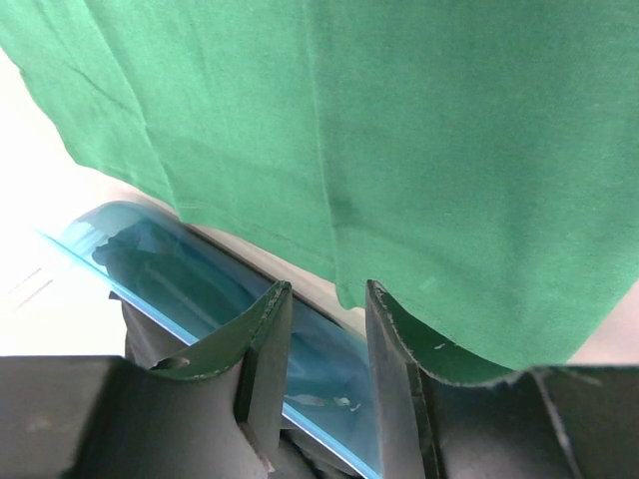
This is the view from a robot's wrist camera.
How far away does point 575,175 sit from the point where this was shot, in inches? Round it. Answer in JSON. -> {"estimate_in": 4}
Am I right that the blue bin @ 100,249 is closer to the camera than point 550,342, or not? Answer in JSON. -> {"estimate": false}
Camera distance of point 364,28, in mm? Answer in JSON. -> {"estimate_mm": 114}
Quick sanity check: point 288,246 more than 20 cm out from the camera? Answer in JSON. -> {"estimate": true}
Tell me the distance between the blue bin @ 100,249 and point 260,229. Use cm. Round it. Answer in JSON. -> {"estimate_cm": 13}
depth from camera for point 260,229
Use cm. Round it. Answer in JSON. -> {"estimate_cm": 24}
